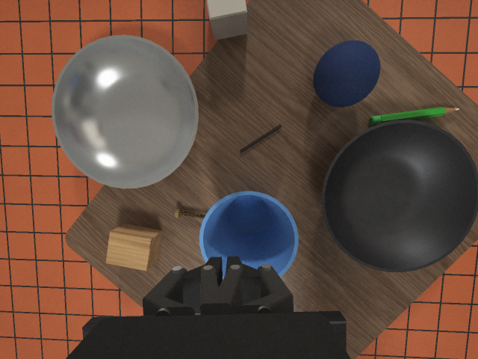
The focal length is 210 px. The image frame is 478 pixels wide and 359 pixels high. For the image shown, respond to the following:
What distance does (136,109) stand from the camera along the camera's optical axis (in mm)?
238

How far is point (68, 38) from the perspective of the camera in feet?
0.783

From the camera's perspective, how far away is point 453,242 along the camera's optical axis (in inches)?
8.22

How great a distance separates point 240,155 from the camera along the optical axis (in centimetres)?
24.2

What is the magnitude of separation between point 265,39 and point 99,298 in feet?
1.184

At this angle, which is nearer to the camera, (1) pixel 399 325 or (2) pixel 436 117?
(2) pixel 436 117

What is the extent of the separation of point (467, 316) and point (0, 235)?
56.4cm

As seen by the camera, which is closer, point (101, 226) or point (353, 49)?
point (353, 49)

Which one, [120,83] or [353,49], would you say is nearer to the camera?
[353,49]

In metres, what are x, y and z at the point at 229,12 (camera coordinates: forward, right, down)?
(0.196, -0.009, -0.153)

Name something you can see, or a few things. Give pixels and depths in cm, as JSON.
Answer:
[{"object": "bolt", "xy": [186, 213], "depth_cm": 24.2}, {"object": "cube", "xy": [227, 18], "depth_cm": 20.0}, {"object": "ball", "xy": [346, 73], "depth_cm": 17.9}, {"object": "block", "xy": [133, 247], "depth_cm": 22.5}, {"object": "cup", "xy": [250, 231], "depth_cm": 24.5}, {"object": "bowl", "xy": [124, 111], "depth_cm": 23.9}]

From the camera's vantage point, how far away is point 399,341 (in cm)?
25.3

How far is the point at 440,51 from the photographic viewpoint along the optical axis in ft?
0.737

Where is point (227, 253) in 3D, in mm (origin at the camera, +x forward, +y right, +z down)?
(200, -11, 69)

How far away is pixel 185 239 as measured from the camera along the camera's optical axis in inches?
9.95

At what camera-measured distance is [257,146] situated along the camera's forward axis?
24.0 centimetres

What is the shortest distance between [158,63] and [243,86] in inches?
3.55

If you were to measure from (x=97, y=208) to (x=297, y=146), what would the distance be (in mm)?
246
